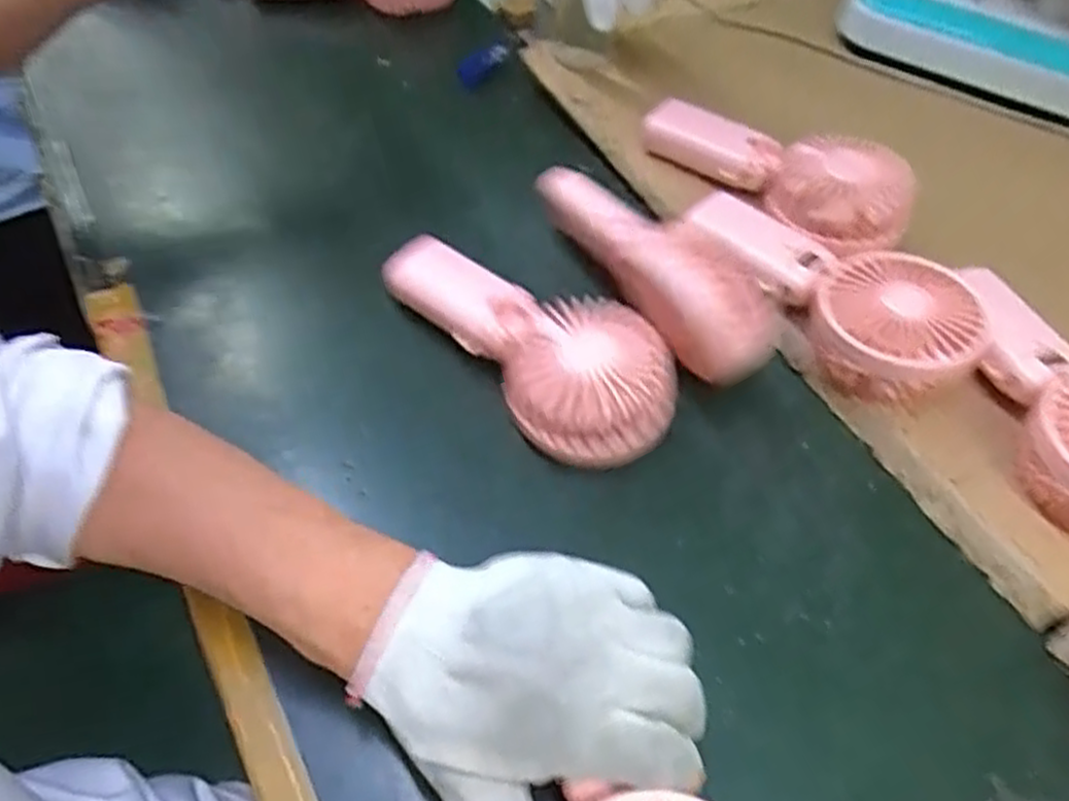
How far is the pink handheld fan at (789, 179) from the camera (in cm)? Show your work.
Opposite edges: (662, 101), (908, 223)
Actual size ≈ 18.6 cm
Size in the image = √((908 - 662)² + (223 - 101)²) = 275 px
Focal length ≈ 780 px
Depth = focal length × actual size / size in the image = 780 × 18.6 / 275 = 52.8 cm
